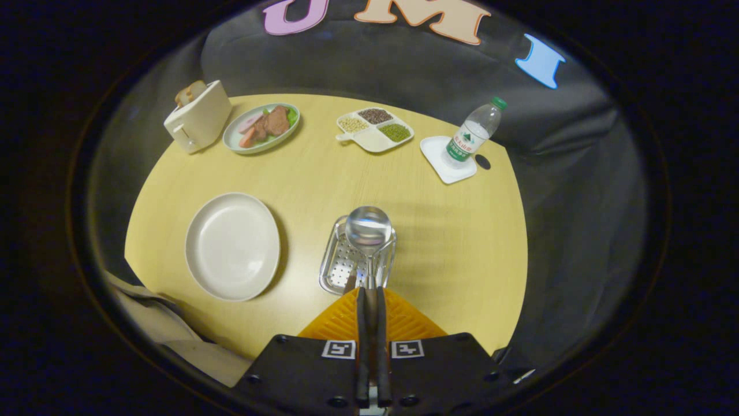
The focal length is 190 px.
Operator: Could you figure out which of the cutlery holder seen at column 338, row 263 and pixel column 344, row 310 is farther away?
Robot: My answer is the cutlery holder seen at column 338, row 263.
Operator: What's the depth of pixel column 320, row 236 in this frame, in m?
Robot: Close to 0.307 m.
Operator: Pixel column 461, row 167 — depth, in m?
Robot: Close to 0.390 m.
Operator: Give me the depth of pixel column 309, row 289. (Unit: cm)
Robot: It's 27.1 cm away.
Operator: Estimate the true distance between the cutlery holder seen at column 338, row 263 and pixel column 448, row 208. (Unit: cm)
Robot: Straight line: 24.3 cm.
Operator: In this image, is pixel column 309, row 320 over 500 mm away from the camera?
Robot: no
